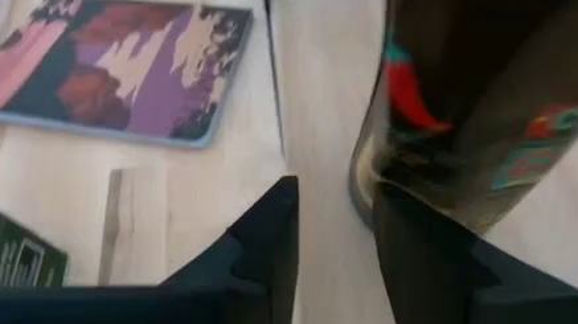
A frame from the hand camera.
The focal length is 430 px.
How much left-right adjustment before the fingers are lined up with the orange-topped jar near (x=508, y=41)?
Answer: right: 1.9 cm
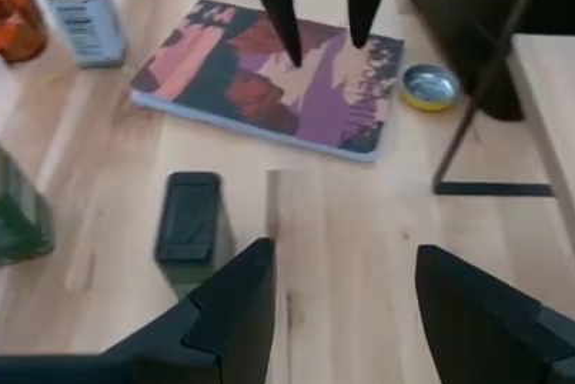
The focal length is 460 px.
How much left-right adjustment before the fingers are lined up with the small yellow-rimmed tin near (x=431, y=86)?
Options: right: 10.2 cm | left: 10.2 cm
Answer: right: 10.2 cm
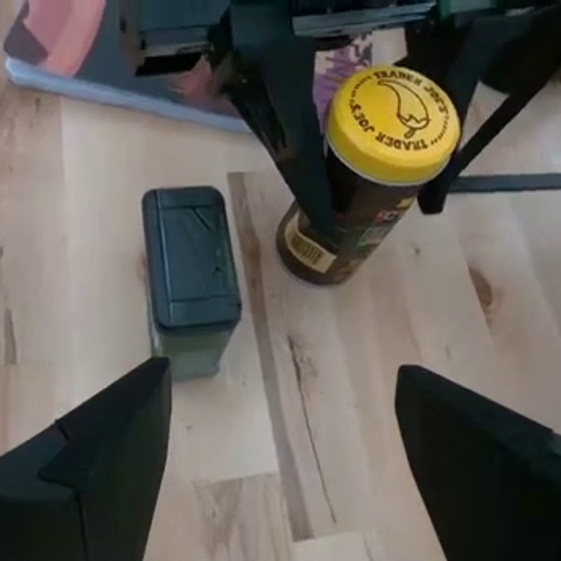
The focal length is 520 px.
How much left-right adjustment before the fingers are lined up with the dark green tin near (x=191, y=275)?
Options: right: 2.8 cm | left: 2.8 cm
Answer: left: 2.8 cm
